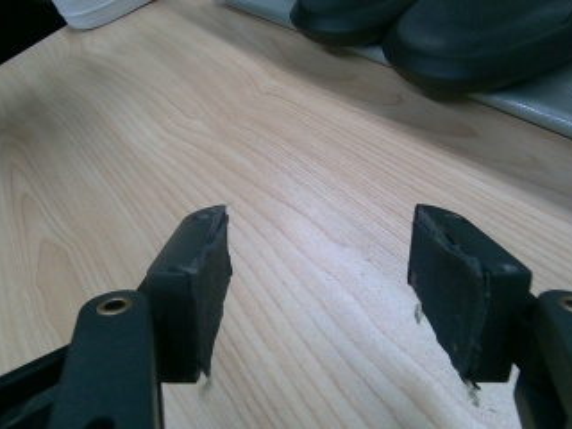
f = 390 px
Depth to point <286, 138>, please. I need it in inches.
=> It's about 9.6 in away.
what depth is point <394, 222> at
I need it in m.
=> Maybe 0.189 m.
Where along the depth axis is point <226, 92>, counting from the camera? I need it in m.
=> That's 0.291 m.
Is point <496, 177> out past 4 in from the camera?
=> Yes.
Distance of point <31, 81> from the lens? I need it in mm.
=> The depth is 396 mm.
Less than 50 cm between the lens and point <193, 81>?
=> Yes.
